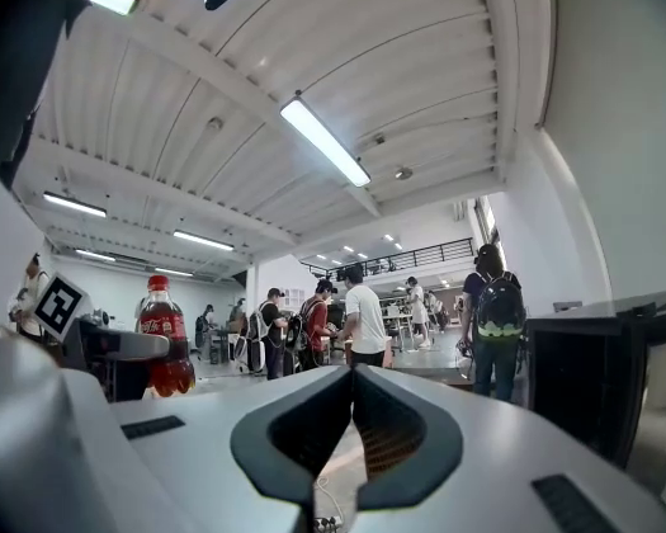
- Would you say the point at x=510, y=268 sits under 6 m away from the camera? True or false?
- True
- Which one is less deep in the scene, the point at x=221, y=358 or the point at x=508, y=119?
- The point at x=508, y=119 is nearer the lens.
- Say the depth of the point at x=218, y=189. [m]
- The depth is 2.43 m.
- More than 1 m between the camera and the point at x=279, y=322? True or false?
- True
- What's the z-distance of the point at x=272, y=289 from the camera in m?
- 2.81 m.
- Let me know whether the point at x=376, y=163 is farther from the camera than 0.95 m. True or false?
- True
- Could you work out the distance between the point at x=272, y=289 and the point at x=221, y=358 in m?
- roughly 3.38 m
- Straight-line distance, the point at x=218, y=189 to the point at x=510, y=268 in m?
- ~4.72 m
